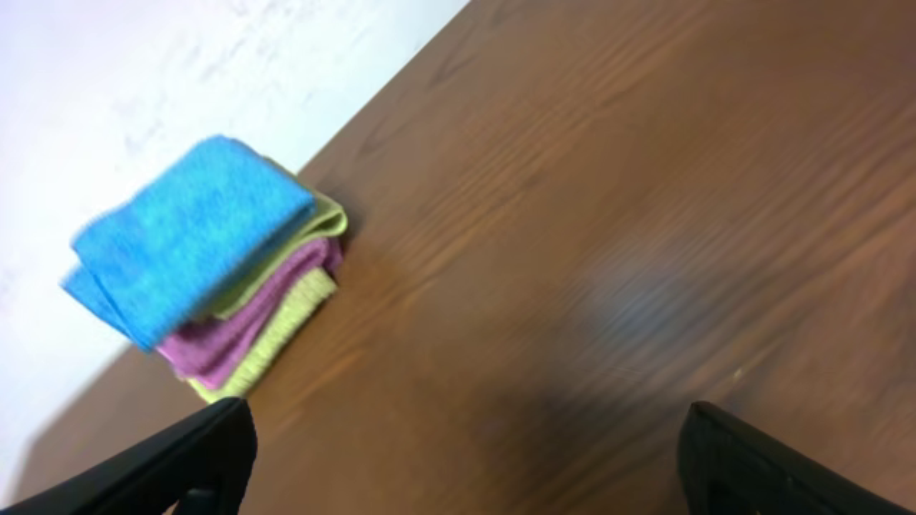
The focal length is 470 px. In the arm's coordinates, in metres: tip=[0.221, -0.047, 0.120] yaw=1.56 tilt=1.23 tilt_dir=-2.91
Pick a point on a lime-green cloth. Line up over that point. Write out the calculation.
Lime-green cloth: pixel (294, 309)
Spot straight below the gripper: below the picture
Offset right in the picture ~ -0.238 m
Offset up in the picture ~ 0.176 m
Picture right, in the arm's axes = (cos(yaw), sin(yaw)) = (cos(1.56), sin(1.56)) = (0.011, 1.000)
Picture up, in the arm's axes = (-sin(yaw), cos(yaw)) = (-1.000, 0.011)
Move = offset right * picture right + offset up * picture up = -0.238 * (0.011, 1.000) + 0.176 * (-1.000, 0.011) = (-0.179, -0.236) m
Target = tip + move = (0.221, -0.047) + (-0.179, -0.236) = (0.042, -0.283) m
Distance to move = sqrt((-0.179)**2 + (-0.236)**2) = 0.296 m
Lined up already (within 0.02 m)? 0.296 >= 0.02, so no
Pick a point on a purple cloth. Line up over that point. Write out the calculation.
Purple cloth: pixel (245, 336)
Spot straight below the gripper: below the picture
Offset right in the picture ~ -0.269 m
Offset up in the picture ~ 0.153 m
Picture right, in the arm's axes = (cos(yaw), sin(yaw)) = (cos(1.56), sin(1.56)) = (0.011, 1.000)
Picture up, in the arm's axes = (-sin(yaw), cos(yaw)) = (-1.000, 0.011)
Move = offset right * picture right + offset up * picture up = -0.269 * (0.011, 1.000) + 0.153 * (-1.000, 0.011) = (-0.156, -0.267) m
Target = tip + move = (0.221, -0.047) + (-0.156, -0.267) = (0.065, -0.314) m
Distance to move = sqrt((-0.156)**2 + (-0.267)**2) = 0.309 m
Lined up already (within 0.02 m)? 0.309 >= 0.02, so no
